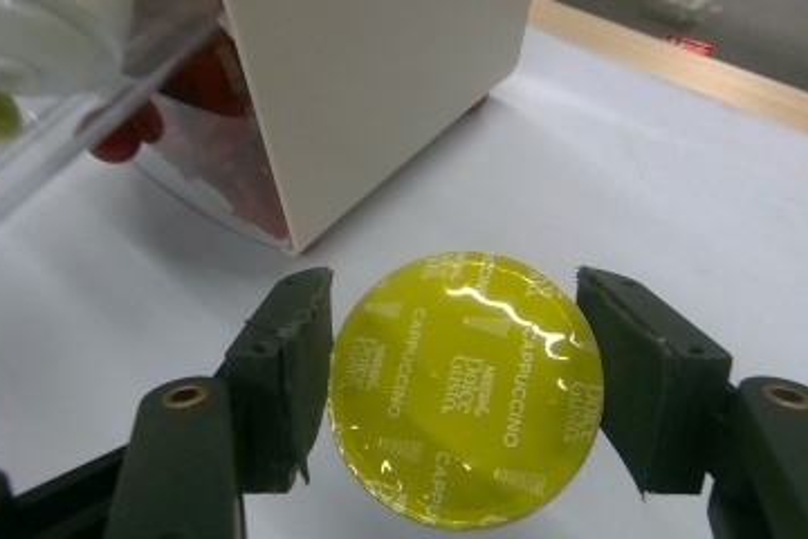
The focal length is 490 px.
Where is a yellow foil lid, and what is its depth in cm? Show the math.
Location: (465, 376)
Edge pixels: (331, 389), (602, 389)
Size in pixels = 602 - 331 = 271 px
Physical size ≈ 4.9 cm
Depth = focal length · physical size / size in pixels = 490 · 4.9 / 271 = 8.9 cm
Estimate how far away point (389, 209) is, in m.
0.218
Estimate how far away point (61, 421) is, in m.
0.164
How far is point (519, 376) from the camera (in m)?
0.086
